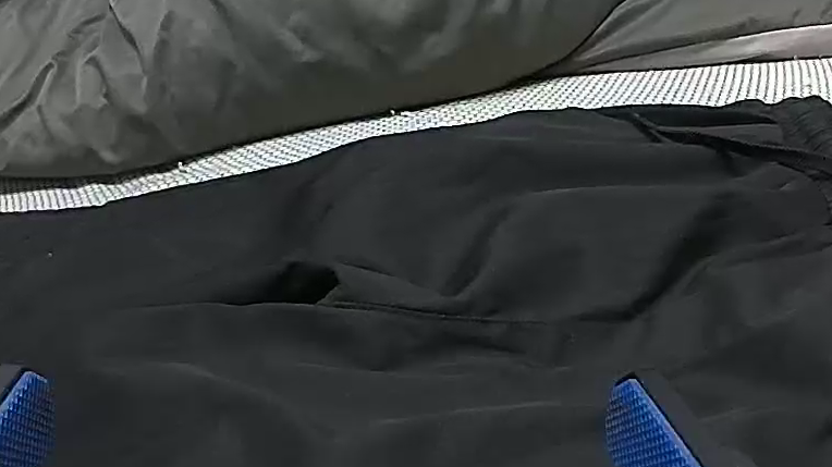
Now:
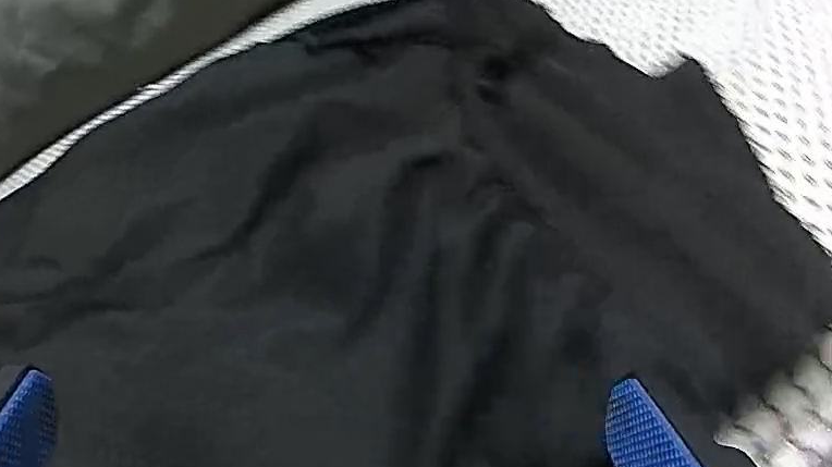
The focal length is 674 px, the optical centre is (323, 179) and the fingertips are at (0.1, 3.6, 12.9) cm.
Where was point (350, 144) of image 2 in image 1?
[748, 240]
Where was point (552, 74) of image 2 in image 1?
out of view
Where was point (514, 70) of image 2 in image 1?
out of view
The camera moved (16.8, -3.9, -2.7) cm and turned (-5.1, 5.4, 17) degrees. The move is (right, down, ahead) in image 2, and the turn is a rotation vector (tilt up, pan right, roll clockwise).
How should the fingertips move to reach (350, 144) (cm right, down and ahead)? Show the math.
Same point in image 1: (748, 240)
Lens distortion: too large to triangulate
Depth ~ 32.8 cm
Right of the camera = (x - centre x) * depth / focal length = (350 - 323) * 32.8 / 674 = 1.3 cm
Down from the camera = (y - centre y) * depth / focal length = (144 - 179) * 32.8 / 674 = -1.7 cm
Offset = (right, down, depth) - fingertips = (1.3, -1.7, 32.8) - (0.1, 3.6, 12.9) = (1.2, -5.3, 19.9) cm
Would the fingertips close on that exact spot? no
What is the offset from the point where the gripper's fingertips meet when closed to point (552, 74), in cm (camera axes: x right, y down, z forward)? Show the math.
Same point in image 1: out of view, so can't triangulate
Depth ~ 25.4 cm
Right of the camera ~ 9.1 cm
Down from the camera ~ -4.2 cm
Offset = (right, down, depth) - fingertips = (9.1, -4.2, 25.4) - (0.1, 3.6, 12.9) = (9.0, -7.8, 12.5) cm
Would the fingertips close on that exact spot? no
